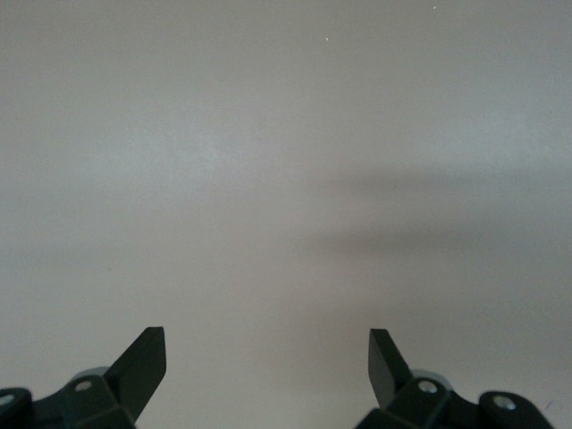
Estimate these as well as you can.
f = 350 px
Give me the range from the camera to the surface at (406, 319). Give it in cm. 55.0 cm from the camera.
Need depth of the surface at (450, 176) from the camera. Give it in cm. The surface at (450, 176) sits about 50.8 cm away.
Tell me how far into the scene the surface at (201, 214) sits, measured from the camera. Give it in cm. Roughly 53.6 cm.
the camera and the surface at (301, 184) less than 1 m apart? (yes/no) Yes
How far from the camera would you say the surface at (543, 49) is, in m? Estimated at 0.475 m.
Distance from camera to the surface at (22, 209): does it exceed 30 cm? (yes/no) Yes
